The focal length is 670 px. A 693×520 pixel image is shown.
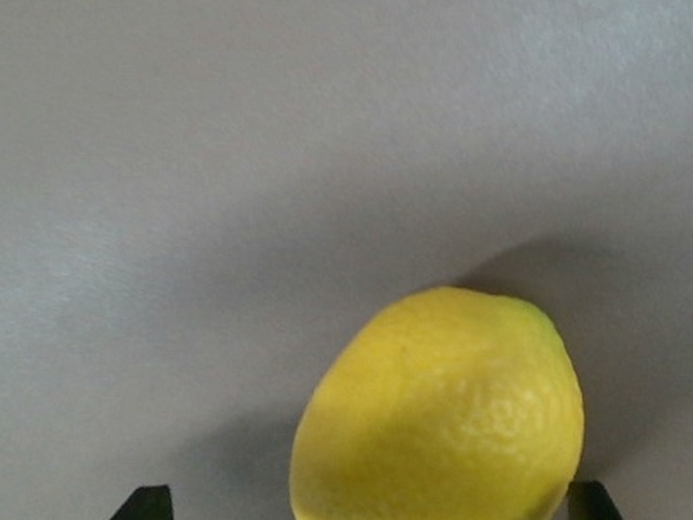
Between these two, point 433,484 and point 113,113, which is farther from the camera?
point 113,113

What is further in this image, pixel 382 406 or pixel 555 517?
pixel 555 517

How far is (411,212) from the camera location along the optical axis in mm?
188

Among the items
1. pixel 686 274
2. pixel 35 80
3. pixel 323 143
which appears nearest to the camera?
pixel 686 274

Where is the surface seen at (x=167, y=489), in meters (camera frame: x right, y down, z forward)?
(-0.039, 0.051, 0.153)

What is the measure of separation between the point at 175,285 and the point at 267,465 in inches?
2.51

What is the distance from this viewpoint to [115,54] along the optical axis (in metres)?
0.204

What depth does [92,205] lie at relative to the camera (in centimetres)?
21.6

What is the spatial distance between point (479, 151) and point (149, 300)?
0.112 meters

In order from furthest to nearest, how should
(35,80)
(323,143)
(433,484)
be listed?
(35,80) > (323,143) > (433,484)

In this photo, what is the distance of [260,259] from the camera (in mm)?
204

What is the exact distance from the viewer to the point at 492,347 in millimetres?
144

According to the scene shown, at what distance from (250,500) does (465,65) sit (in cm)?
15.1

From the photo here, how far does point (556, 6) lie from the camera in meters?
0.166

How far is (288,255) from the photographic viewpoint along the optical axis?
0.201m

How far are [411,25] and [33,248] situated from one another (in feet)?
0.459

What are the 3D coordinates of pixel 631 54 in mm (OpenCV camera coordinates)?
(73, -52, 163)

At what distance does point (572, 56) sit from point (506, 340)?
0.077 m

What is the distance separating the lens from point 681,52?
0.160 m

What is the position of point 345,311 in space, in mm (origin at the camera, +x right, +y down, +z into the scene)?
(0, 15, 199)

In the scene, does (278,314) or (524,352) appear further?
(278,314)

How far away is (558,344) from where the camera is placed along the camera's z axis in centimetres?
15.5
